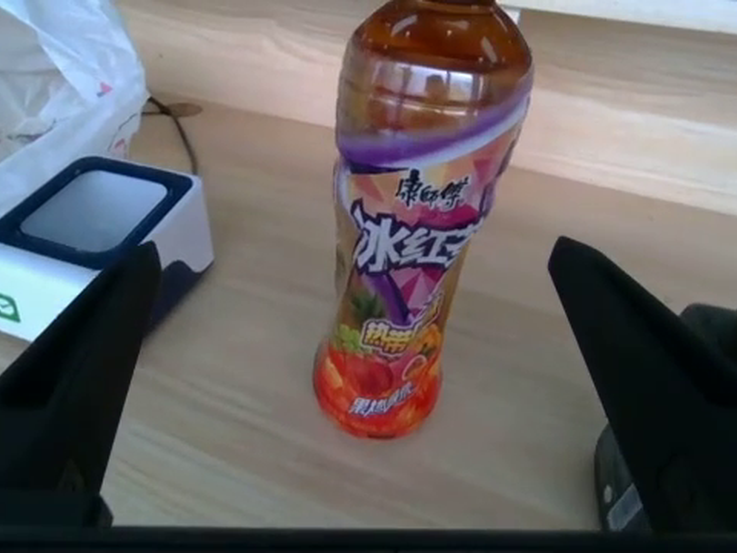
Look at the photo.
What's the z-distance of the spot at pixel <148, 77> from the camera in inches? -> 24.6
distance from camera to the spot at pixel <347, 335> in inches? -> 8.5
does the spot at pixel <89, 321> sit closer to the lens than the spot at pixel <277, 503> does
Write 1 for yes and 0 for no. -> 1
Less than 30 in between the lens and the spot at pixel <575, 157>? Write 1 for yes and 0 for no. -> 1
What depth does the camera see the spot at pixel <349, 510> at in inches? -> 9.0
